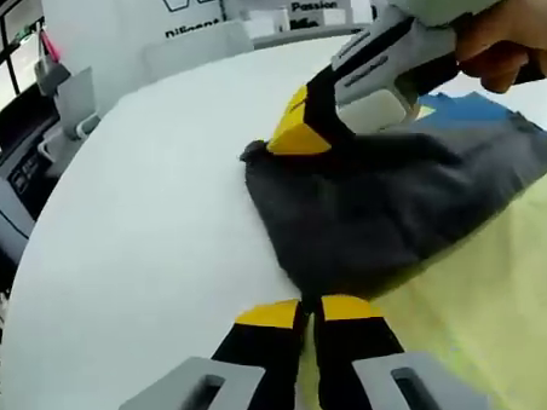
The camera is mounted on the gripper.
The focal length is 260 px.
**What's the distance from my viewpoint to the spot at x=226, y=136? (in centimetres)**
29 centimetres.

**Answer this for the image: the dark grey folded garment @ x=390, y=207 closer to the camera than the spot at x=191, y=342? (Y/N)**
N.

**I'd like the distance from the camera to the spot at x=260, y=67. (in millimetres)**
549 millimetres.

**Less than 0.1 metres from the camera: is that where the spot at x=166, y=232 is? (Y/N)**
N.

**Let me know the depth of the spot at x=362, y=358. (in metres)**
0.06 metres.

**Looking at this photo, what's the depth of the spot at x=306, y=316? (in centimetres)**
11 centimetres.

